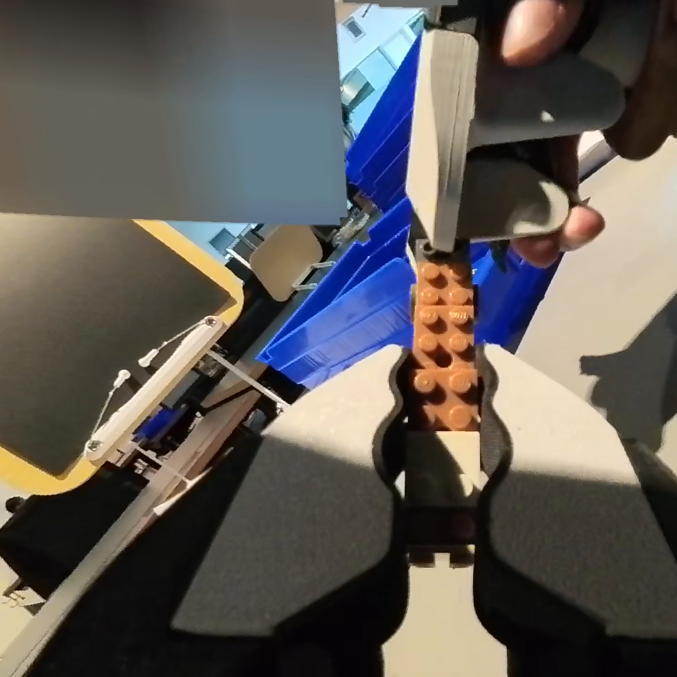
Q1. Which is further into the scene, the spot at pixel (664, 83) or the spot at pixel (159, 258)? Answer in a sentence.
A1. The more distant is the spot at pixel (159, 258).

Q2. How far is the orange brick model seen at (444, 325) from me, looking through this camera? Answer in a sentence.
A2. It's roughly 13.1 centimetres from the lens.

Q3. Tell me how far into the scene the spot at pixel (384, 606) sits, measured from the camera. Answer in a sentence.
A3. The camera is 6.9 centimetres from the spot at pixel (384, 606).

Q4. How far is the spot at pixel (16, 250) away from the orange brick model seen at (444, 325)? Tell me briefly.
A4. Around 69.5 centimetres.

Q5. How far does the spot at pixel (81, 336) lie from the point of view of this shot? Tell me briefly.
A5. Roughly 67.3 centimetres.

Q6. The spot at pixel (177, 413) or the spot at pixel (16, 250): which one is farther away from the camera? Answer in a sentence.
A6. The spot at pixel (177, 413) is more distant.

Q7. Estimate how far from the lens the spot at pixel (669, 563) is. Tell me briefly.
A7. Maybe 5.9 centimetres.

